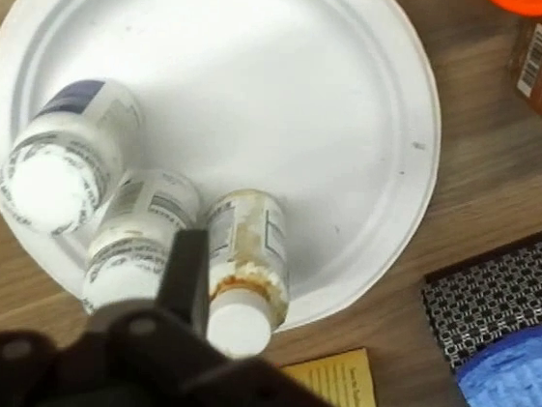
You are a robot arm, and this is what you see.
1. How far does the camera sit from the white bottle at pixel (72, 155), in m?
It's about 0.273 m away.
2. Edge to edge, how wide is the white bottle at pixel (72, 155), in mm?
Approximately 41 mm.
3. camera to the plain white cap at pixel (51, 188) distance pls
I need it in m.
About 0.275 m from the camera.
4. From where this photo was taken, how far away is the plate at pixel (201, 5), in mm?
Depth: 329 mm.
